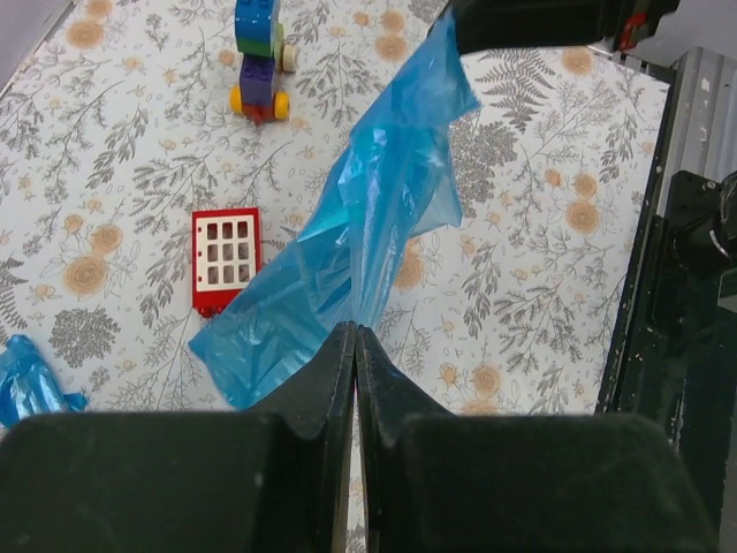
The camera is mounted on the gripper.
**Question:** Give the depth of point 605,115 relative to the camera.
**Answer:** Somewhere near 55.2cm.

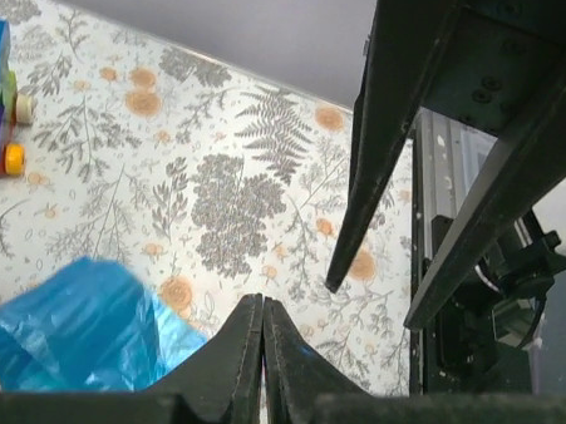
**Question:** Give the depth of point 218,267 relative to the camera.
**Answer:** Somewhere near 47.8cm.

